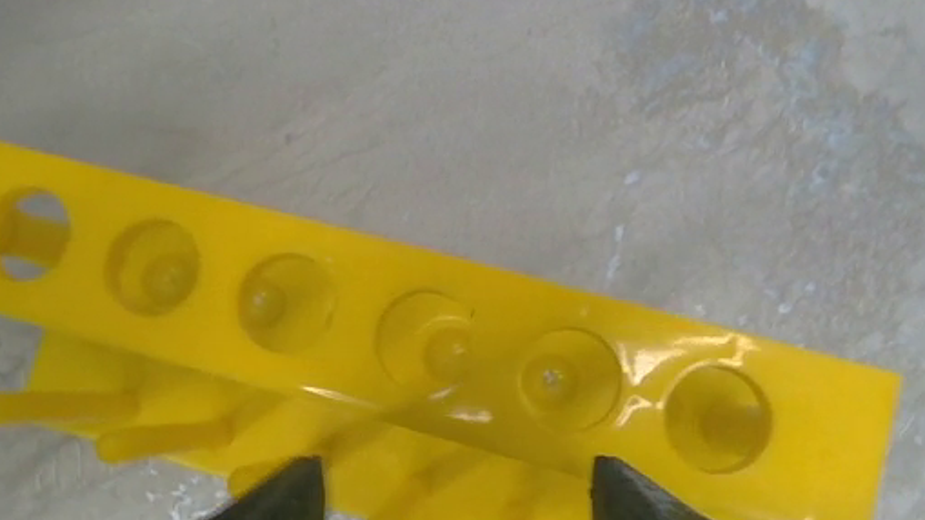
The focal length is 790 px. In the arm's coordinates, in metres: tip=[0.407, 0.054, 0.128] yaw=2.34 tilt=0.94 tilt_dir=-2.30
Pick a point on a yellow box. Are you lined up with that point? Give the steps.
Yellow box: at (517, 366)
Spot straight below the gripper: (489, 461)
Error right in the image ≈ 0.011 m
Error up in the image ≈ 0.021 m
Image right, in the arm's axes = (cos(yaw), sin(yaw)) = (cos(2.34), sin(2.34)) = (-0.696, 0.718)
Image up, in the arm's axes = (-sin(yaw), cos(yaw)) = (-0.718, -0.696)
Move = error right * image right + error up * image up = 0.011 * (-0.696, 0.718) + 0.021 * (-0.718, -0.696) = (-0.023, -0.007) m
Target = tip + move = (0.407, 0.054) + (-0.023, -0.007) = (0.384, 0.047) m
Distance to move = sqrt((-0.023)^2 + (-0.007)^2) = 0.024 m
Lined up (within 0.02 m)? 0.024 >= 0.02, so no
